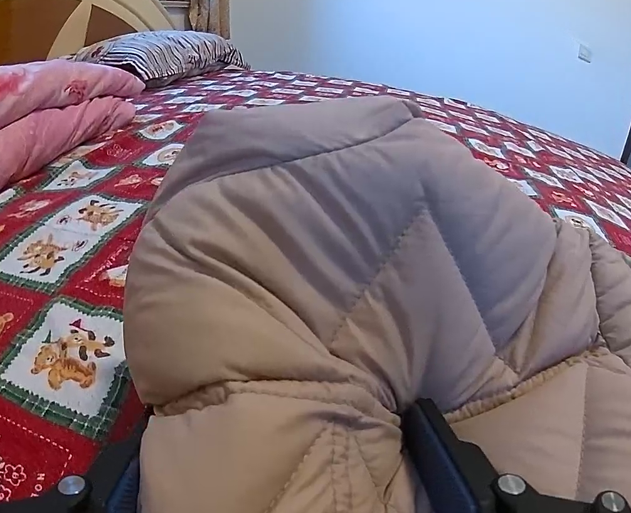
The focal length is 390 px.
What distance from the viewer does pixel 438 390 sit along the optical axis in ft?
0.352

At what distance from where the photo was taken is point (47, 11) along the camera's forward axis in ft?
2.452

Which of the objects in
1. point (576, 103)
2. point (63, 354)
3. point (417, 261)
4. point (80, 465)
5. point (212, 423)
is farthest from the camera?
point (576, 103)

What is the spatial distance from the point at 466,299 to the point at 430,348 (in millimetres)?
19

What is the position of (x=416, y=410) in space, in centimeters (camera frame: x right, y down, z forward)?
(2.8, 4.2, 9.8)

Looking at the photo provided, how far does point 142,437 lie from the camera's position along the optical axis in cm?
8.1

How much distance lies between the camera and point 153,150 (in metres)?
0.501

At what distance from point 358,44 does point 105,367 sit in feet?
7.018

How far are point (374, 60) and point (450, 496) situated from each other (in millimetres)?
2203

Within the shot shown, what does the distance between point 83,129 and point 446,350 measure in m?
0.610

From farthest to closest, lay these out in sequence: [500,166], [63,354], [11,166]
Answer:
[500,166] → [11,166] → [63,354]

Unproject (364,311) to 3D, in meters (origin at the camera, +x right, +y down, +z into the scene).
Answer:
(0.013, 0.015, 0.102)

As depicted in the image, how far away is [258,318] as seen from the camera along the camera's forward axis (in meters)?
0.092

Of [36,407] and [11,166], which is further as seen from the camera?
[11,166]

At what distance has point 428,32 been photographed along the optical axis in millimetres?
1793

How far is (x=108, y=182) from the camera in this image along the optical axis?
0.405 meters

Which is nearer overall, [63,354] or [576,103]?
[63,354]

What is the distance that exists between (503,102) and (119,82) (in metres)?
2.010

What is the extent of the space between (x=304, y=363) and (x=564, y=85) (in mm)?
2436

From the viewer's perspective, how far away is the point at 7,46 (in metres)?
0.667

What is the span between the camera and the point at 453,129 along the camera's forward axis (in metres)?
0.787

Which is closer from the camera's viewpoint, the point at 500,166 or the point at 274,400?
the point at 274,400

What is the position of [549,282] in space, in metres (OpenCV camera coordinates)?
(0.094, 0.008, 0.134)
